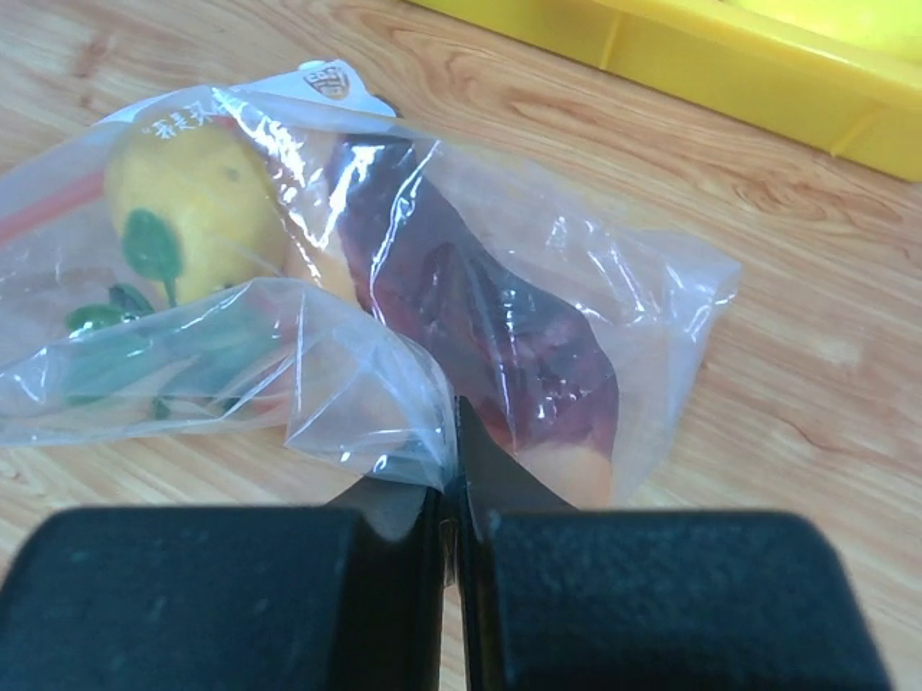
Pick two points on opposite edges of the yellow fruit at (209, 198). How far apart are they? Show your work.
Real span ~ 5.8 cm
Opposite edges: (115, 228), (269, 179)
Span in the image = sqrt((269 - 115)**2 + (228 - 179)**2) = 162 px
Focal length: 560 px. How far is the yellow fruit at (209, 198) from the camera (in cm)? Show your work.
Depth = focal length * real span / span in the image = 560 * 5.8 / 162 = 20.0 cm
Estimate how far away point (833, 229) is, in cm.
27.3
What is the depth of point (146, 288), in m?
0.207
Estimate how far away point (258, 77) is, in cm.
30.9
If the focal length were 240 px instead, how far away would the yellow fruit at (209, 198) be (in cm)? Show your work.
Depth = focal length * real span / span in the image = 240 * 5.8 / 162 = 8.6 cm
